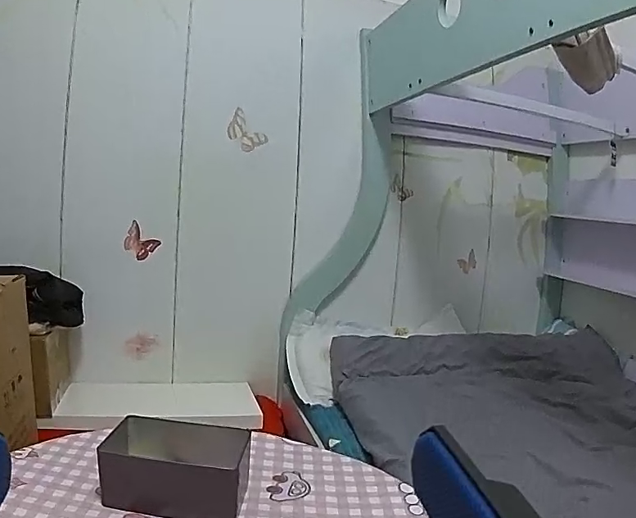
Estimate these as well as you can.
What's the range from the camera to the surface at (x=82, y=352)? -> 156.7 centimetres
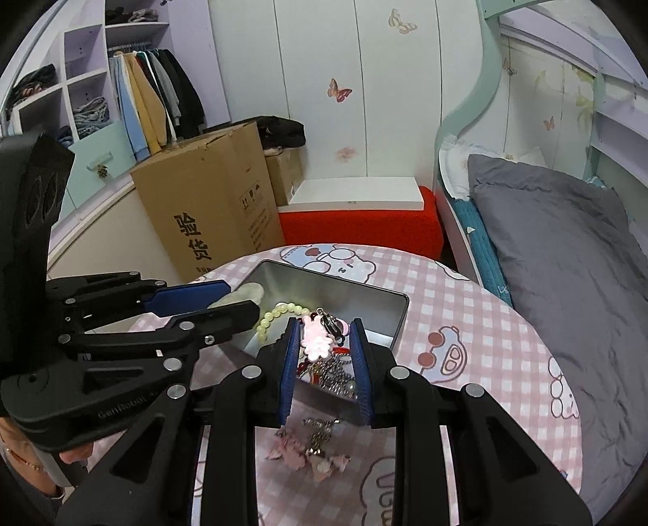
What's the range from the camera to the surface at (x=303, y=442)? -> 16.4 centimetres
